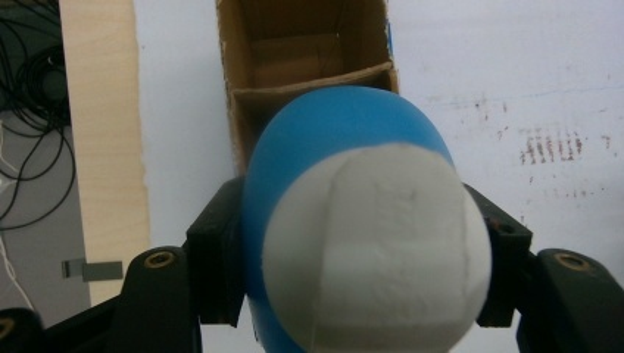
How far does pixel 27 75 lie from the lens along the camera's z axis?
0.864m

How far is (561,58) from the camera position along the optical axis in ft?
1.147

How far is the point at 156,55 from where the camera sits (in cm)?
33.1

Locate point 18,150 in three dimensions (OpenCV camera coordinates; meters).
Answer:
(-0.800, -0.070, 0.866)

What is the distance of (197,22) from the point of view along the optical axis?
33.2 cm

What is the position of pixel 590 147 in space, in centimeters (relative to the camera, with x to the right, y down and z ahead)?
(31.1, -3.2, 35.1)

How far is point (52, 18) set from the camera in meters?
0.869

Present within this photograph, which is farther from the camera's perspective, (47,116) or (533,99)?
(47,116)

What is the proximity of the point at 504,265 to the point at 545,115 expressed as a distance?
361 millimetres

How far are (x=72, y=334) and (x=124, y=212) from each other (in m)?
0.317

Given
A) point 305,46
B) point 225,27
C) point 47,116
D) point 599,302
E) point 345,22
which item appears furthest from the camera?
point 47,116

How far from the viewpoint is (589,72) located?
0.351 meters

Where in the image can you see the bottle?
[346, 138]

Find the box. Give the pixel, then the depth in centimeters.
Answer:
[308, 59], 33.2 centimeters

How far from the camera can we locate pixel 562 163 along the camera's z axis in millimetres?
350

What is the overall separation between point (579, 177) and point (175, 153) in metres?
0.439

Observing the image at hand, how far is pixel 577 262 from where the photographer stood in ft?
0.220

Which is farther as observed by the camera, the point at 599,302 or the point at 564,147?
the point at 564,147

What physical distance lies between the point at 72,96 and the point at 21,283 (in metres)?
0.847
